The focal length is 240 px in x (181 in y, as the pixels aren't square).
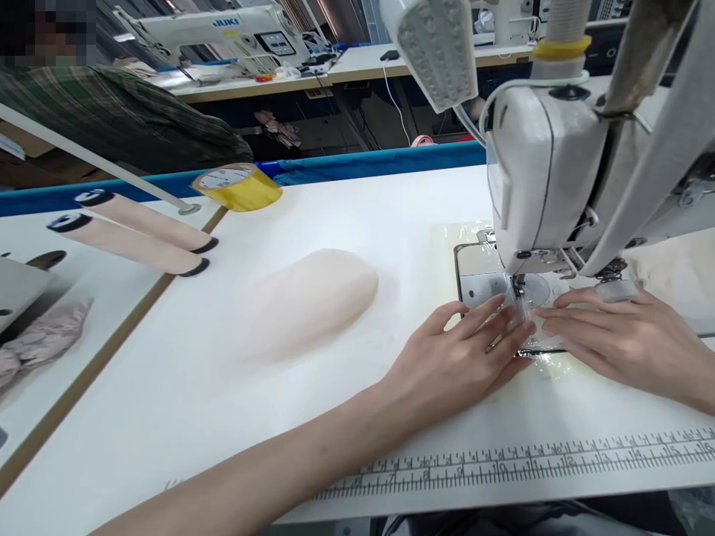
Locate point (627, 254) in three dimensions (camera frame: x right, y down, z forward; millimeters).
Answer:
(273, -20, 163)

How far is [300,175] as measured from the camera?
639mm

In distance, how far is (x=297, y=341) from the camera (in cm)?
30.2

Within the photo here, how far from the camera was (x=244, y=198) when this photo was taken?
1.653 feet

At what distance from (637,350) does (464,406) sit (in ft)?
0.42

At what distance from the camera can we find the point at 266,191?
1.675ft

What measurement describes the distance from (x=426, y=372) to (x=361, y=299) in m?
0.14

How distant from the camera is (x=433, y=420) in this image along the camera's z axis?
0.16m

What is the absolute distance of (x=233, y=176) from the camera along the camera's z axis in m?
0.54

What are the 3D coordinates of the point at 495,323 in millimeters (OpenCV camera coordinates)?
(116, 68, 188)

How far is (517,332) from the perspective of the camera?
18.2 cm

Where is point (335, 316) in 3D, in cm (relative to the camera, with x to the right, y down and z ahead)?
(-1.9, 6.8, 28.9)

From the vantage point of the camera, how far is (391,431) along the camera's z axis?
0.17m

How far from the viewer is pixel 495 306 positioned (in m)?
0.19

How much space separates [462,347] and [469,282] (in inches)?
4.59
